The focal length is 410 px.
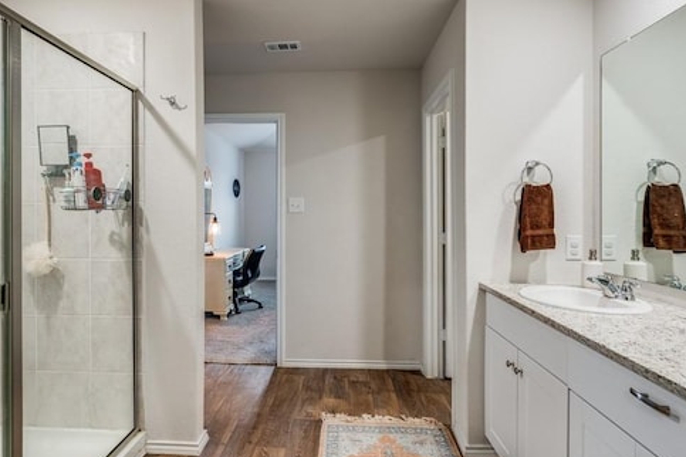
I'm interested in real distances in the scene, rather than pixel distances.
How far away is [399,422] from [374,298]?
3.48 feet

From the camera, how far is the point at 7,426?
51.4 inches

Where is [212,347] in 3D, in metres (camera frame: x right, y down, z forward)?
(-1.23, 1.11, 3.75)

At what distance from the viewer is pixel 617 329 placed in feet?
4.28

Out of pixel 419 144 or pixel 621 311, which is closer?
pixel 621 311

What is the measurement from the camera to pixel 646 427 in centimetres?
101

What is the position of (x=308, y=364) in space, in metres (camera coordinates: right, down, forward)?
(-0.28, 1.09, 3.28)

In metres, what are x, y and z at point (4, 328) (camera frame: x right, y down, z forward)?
(-1.16, 0.34, 1.31)

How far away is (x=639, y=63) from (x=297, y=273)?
2411mm

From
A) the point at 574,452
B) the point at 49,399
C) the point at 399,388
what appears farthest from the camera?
the point at 399,388

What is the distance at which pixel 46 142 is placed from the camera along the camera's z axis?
5.50ft

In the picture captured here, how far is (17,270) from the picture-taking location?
135 centimetres

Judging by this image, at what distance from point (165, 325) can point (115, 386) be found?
1.24 ft

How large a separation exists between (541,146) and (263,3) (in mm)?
1632

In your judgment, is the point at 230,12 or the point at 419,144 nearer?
the point at 230,12

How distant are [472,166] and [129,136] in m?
1.73

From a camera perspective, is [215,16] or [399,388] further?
[399,388]

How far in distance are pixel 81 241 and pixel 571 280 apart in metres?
2.41

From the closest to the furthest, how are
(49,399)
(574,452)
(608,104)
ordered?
1. (574,452)
2. (49,399)
3. (608,104)

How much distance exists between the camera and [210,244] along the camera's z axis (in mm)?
5273

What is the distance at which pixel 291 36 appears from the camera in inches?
103

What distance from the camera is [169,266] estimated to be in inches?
80.4

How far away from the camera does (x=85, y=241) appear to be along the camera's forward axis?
6.25ft
